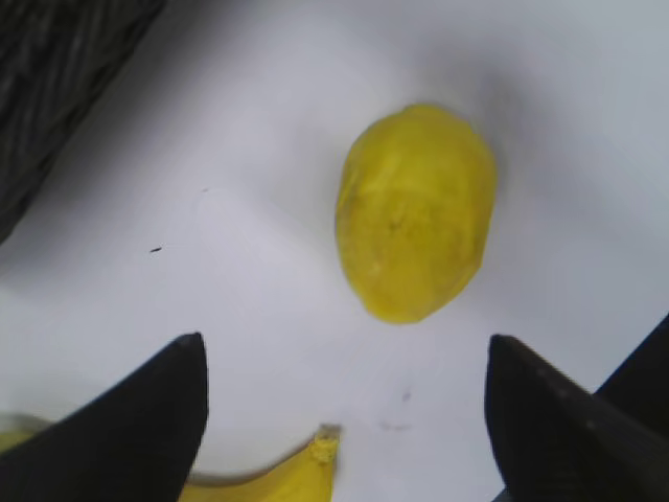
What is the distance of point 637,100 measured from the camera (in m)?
0.219

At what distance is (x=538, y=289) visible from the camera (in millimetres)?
233

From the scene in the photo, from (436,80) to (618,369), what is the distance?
16.1cm

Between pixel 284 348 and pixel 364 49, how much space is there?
0.130m

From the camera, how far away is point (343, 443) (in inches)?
9.42

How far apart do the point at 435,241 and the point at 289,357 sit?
0.101m

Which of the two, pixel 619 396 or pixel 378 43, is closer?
pixel 378 43

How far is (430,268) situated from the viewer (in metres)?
0.160

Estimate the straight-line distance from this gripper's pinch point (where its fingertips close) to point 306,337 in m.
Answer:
0.108

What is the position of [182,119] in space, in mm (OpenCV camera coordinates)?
(-60, -45, 203)

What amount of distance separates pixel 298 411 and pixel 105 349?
88mm

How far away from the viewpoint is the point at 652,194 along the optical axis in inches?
9.00

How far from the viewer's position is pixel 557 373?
98 mm

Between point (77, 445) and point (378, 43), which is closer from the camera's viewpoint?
point (77, 445)

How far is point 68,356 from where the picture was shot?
0.218 metres

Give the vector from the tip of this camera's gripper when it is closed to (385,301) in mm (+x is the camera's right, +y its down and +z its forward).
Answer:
(14, -10, 43)

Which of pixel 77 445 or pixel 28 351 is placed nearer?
pixel 77 445

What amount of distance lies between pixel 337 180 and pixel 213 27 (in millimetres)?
75

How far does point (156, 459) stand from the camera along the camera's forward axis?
0.303 ft

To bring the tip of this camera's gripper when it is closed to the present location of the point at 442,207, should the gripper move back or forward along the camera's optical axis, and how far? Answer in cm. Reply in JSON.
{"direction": "forward", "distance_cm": 3.6}

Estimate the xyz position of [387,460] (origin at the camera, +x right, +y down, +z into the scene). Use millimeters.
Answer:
(25, 107, 243)

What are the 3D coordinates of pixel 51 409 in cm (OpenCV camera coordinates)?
(-12.1, 7.5, 22.2)

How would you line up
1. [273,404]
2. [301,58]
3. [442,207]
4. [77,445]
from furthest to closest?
[273,404]
[301,58]
[442,207]
[77,445]

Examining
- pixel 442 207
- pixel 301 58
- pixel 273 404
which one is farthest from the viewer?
pixel 273 404

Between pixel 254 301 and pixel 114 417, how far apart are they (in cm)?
13.9

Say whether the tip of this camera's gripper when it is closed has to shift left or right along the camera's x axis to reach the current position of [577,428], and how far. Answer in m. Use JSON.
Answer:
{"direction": "right", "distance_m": 0.035}

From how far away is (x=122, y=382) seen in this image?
0.311 feet
